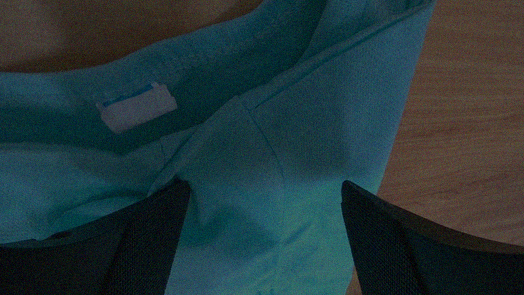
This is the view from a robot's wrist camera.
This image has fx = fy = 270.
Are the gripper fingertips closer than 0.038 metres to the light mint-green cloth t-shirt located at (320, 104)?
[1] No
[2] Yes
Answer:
1
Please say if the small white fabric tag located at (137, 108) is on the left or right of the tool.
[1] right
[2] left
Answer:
2
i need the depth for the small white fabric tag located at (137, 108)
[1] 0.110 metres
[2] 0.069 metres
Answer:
1
